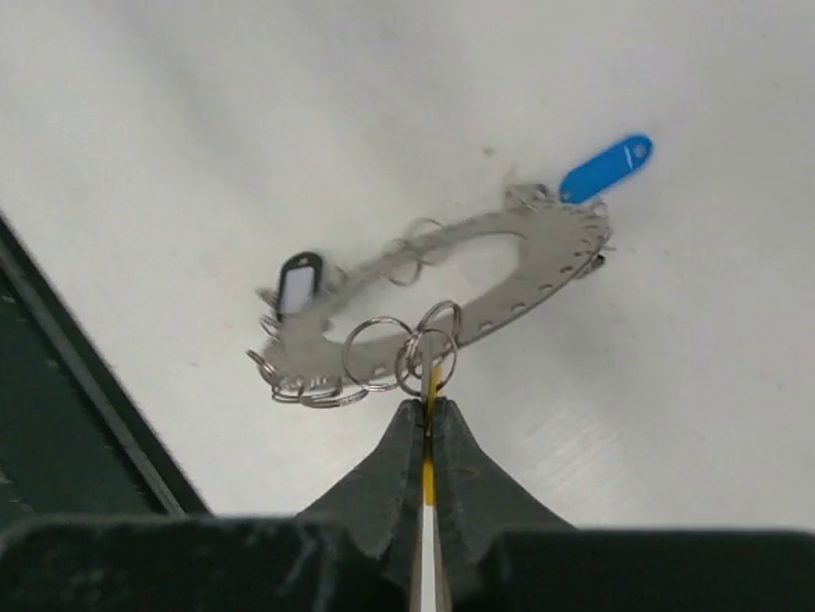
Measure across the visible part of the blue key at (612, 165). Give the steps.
True size ≈ 5.1 cm
Edges: (561, 196), (651, 142)
Apparent size = √((651 − 561)² + (196 − 142)²) = 105 px
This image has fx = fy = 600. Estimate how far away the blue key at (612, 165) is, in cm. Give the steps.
Depth = focal length × true size / apparent size = 600 × 5.1 / 105 = 29.1 cm
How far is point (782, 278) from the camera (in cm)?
29.1
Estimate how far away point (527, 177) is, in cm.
30.4
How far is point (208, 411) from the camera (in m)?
0.331
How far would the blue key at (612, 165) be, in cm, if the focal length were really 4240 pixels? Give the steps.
Depth = focal length × true size / apparent size = 4240 × 5.1 / 105 = 205.9 cm
